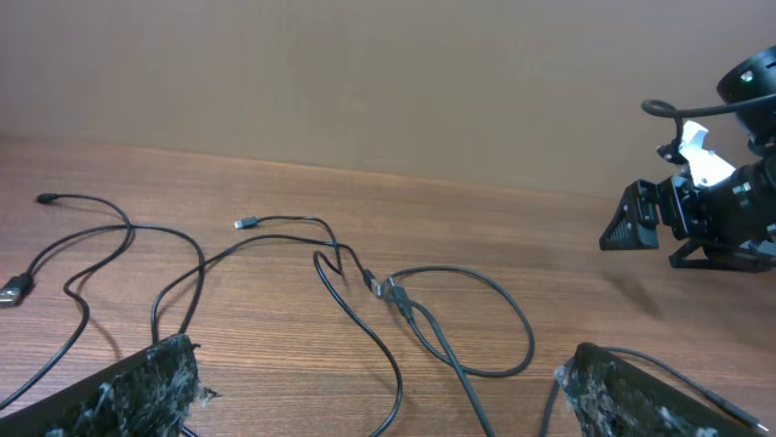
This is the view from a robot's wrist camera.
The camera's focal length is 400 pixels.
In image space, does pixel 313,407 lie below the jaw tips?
Yes.
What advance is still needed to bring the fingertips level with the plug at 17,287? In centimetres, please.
18.2 centimetres.
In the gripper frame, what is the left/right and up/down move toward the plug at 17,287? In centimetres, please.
29.4 centimetres to the left / 11.1 centimetres down.
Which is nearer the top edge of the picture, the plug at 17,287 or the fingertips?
The plug at 17,287.
